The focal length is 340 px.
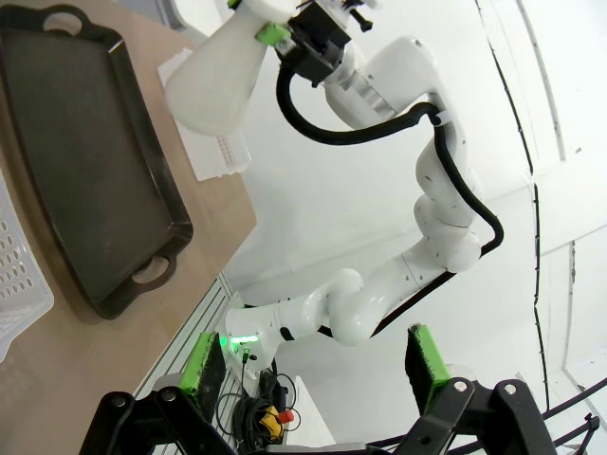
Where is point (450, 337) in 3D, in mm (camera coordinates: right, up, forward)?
(893, -639, 1882)

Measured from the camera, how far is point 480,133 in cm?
150.2

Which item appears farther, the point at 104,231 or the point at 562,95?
the point at 562,95

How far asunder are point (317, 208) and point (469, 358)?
1.376 m

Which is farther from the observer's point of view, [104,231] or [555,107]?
[555,107]

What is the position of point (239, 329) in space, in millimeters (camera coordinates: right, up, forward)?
(-175, -271, 920)

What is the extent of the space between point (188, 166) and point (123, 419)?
65.3 cm

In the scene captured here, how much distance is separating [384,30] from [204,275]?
1396 mm

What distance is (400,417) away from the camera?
213.8cm

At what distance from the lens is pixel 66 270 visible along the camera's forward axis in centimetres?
31.0

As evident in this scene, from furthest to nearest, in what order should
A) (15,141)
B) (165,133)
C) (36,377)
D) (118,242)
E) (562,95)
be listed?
(562,95)
(165,133)
(118,242)
(15,141)
(36,377)

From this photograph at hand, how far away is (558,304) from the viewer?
1752mm

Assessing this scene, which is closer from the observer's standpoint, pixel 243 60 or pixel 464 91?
pixel 243 60

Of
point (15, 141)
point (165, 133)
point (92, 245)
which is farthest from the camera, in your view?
point (165, 133)

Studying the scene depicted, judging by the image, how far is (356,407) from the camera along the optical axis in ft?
6.930

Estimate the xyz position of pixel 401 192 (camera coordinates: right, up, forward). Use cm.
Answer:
(50.1, 19.7, 169.2)

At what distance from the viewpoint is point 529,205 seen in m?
1.575

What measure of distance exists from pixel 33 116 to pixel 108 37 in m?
0.237

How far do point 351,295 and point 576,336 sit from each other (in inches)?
84.14

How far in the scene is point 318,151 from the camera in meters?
1.650

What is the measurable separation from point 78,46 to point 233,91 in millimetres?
303

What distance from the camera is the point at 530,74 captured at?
135.9 centimetres

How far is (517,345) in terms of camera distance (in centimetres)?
187.9
